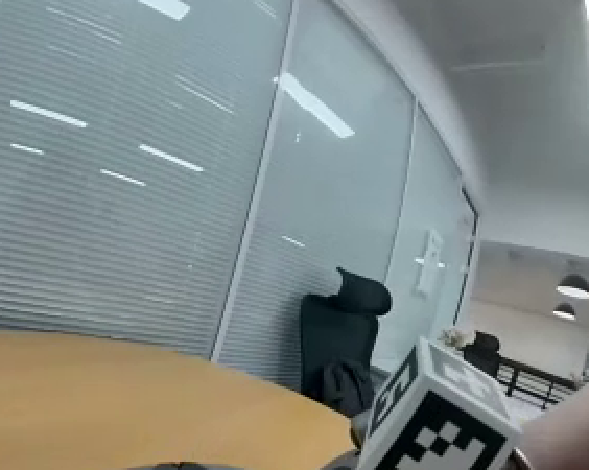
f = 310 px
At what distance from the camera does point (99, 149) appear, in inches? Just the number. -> 28.8
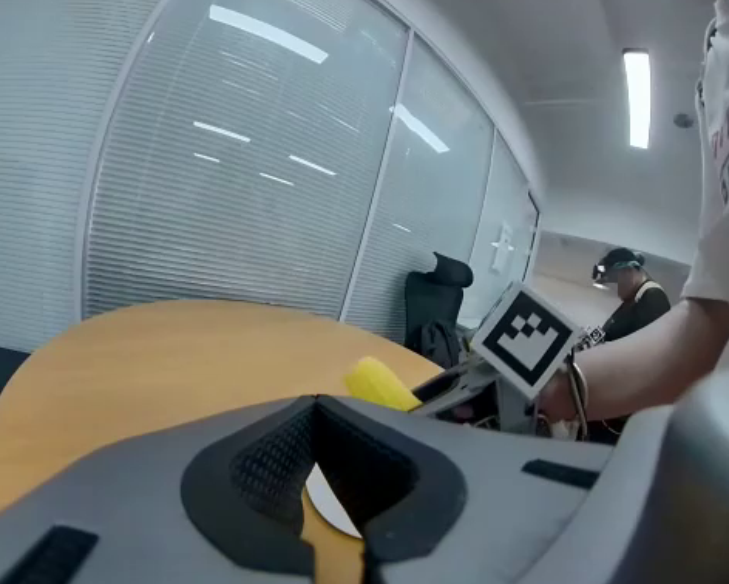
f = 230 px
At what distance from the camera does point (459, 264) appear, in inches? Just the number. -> 53.3
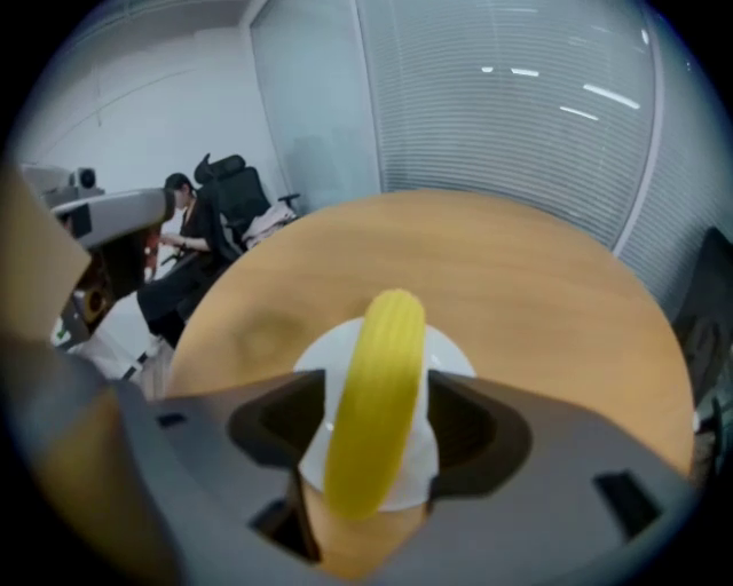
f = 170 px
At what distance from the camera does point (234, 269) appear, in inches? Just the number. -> 12.0
